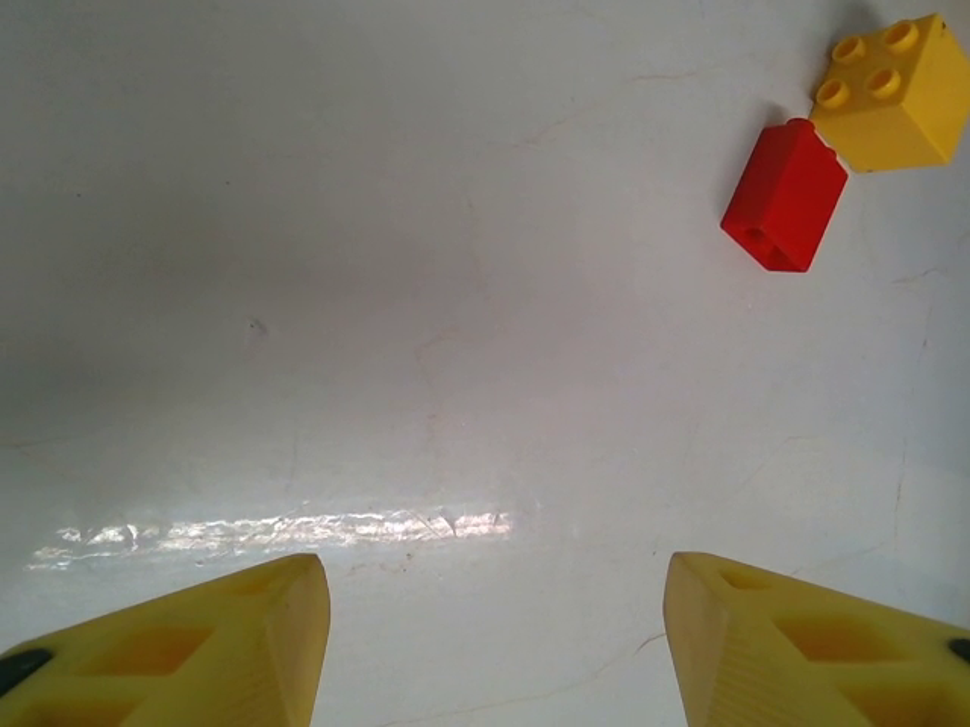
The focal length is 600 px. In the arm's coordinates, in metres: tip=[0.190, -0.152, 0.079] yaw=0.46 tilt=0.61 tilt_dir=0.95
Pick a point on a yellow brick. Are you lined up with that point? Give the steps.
Yellow brick: at (890, 109)
Going straight down, the gripper lands at: (357, 464)
Gap right in the image ≈ 0.170 m
Gap up in the image ≈ 0.095 m
Image right, in the arm's axes = (cos(yaw), sin(yaw)) = (cos(0.46), sin(0.46)) = (0.896, 0.444)
Image up, in the arm's axes = (-sin(yaw), cos(yaw)) = (-0.444, 0.896)
Move = gap right × image right + gap up × image up = 0.170 × (0.896, 0.444) + 0.095 × (-0.444, 0.896) = (0.110, 0.161) m
Goal = tip + move = (0.190, -0.152) + (0.110, 0.161) = (0.300, 0.009) m
Length of the move = √(0.110² + 0.161²) = 0.195 m
Lined up (within 0.02 m)? 0.195 ≥ 0.02, so no
